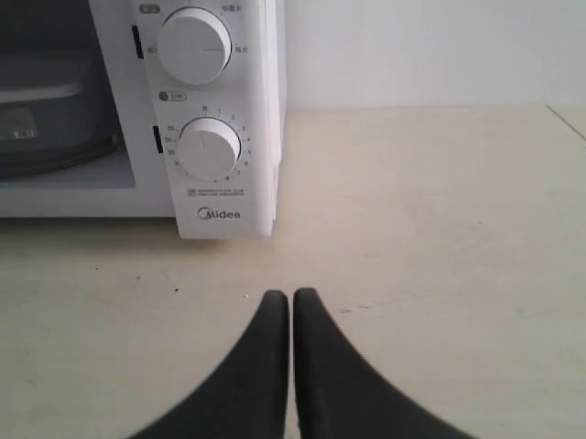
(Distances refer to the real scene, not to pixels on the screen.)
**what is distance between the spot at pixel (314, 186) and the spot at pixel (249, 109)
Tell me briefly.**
Approximately 7.3 in.

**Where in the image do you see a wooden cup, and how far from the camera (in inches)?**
I can't tell, because I don't see any wooden cup.

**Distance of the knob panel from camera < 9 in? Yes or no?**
No

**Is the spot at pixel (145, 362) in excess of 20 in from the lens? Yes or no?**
No

